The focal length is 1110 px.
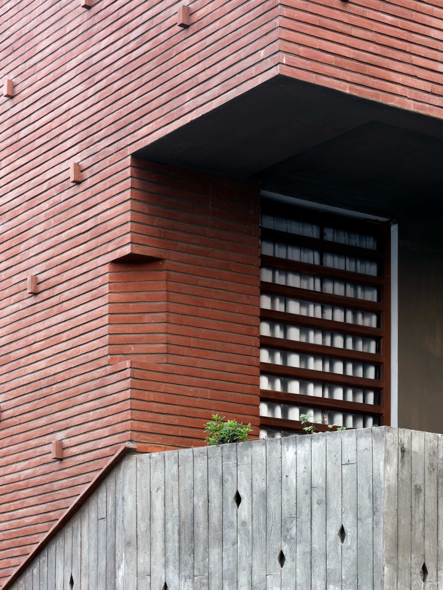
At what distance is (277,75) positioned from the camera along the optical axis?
998cm

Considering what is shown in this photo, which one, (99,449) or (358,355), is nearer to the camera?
(99,449)

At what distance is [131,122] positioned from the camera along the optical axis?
12.1 metres

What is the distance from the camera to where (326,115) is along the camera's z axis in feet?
35.6

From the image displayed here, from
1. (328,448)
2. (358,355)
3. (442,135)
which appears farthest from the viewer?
(358,355)

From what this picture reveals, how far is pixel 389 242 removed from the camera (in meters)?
14.5

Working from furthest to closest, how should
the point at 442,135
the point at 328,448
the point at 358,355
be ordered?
the point at 358,355, the point at 442,135, the point at 328,448

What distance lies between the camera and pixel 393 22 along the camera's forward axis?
10891 mm

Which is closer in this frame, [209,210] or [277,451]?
[277,451]

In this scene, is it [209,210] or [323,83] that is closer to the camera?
[323,83]

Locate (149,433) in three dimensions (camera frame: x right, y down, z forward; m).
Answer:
(-0.74, 1.42, 11.42)

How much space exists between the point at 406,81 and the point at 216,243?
113 inches

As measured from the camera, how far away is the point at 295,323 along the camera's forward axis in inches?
532

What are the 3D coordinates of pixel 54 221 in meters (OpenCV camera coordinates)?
(-1.98, -0.87, 13.19)

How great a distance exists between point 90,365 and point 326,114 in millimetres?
3780

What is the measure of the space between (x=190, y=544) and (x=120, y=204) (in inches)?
154

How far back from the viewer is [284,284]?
13.5m

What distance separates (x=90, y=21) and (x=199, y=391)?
14.9 ft

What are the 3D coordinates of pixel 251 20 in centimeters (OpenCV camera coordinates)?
(28, -259, 1050)

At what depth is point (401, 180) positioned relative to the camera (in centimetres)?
1331

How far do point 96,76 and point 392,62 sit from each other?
3677mm

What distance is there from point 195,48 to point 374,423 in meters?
5.50

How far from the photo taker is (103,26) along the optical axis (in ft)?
41.8
